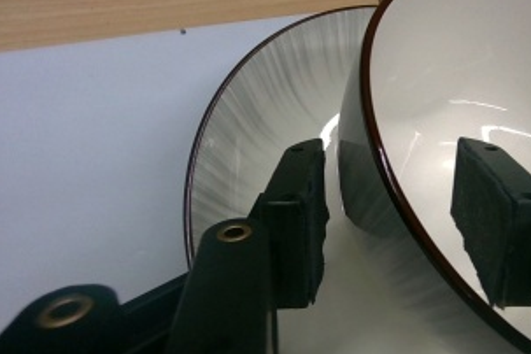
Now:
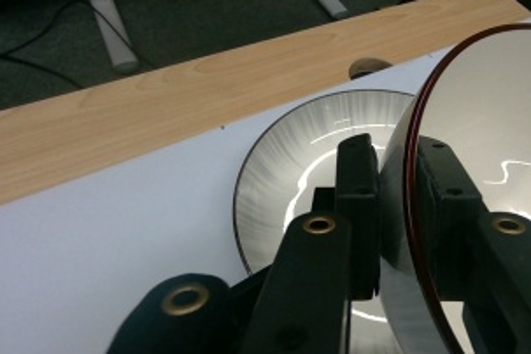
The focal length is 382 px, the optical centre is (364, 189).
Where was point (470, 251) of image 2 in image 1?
on the gripper
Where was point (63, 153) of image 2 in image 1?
out of view
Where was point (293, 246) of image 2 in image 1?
on the gripper
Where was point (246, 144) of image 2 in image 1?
[221, 63]
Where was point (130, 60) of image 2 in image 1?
out of view
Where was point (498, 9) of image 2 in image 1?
out of view
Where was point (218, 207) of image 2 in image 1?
[159, 162]
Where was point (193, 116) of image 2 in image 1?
[137, 8]
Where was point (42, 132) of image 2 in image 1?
out of view
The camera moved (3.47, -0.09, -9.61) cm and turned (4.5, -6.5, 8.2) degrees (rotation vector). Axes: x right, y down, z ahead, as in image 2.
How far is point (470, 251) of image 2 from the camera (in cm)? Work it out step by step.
Same point in image 1: it moves with the camera, so can't triangulate
Depth ≈ 6.9 cm
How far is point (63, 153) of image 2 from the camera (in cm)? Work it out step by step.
Same point in image 1: out of view, so can't triangulate
Depth ≈ 26.3 cm
